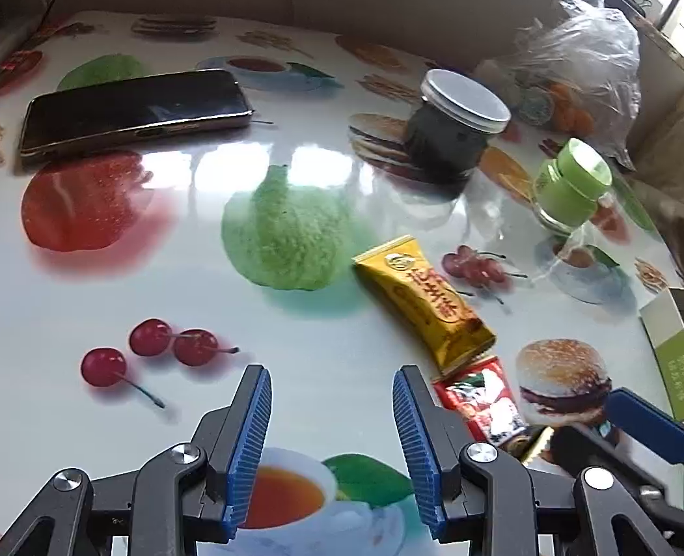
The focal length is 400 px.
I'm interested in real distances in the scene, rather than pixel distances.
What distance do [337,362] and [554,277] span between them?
0.181 m

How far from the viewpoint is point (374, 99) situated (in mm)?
329

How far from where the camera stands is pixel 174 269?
0.178m

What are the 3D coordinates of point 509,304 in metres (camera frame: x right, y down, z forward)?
(0.103, 0.016, 0.231)

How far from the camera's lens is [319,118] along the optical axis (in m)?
0.285

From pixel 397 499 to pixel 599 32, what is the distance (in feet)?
1.568

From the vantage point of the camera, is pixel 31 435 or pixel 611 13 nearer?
pixel 31 435

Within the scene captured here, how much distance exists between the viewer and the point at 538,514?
0.211 feet

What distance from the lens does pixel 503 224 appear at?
0.276 metres

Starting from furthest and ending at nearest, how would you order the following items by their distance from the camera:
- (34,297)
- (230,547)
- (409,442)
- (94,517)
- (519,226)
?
(519,226) → (34,297) → (230,547) → (409,442) → (94,517)

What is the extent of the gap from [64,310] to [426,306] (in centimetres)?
16.9

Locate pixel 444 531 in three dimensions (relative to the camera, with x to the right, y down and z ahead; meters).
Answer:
(0.020, 0.050, 0.065)

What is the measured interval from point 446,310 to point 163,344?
0.427 ft

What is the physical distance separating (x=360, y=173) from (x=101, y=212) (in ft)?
0.532

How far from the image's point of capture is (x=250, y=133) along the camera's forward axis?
0.252 metres

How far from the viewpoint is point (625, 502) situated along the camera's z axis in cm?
5.6

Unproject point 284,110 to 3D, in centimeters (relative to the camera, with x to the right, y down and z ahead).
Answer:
(-4.3, -12.5, 27.9)

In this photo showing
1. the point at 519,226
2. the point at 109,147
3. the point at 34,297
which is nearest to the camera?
the point at 34,297

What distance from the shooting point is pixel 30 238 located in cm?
16.0

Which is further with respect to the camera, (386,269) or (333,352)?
(386,269)

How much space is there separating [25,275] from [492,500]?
20.5 cm

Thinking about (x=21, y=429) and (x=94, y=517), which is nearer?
(x=94, y=517)

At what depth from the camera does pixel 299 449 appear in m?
0.150
